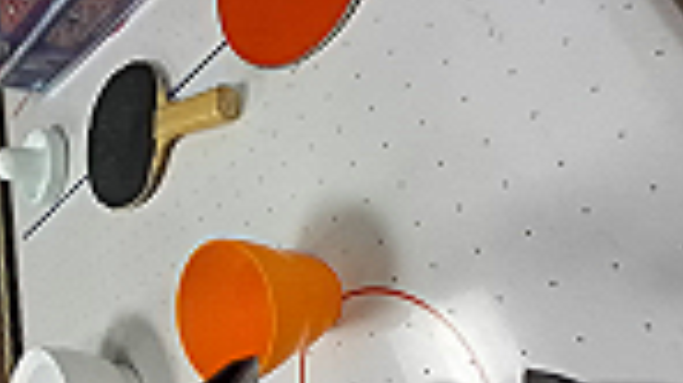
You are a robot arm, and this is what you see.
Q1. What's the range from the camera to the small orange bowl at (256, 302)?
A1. 10.5 inches

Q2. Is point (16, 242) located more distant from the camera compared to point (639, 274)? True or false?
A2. True

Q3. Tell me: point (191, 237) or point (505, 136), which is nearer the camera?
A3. Point (505, 136)

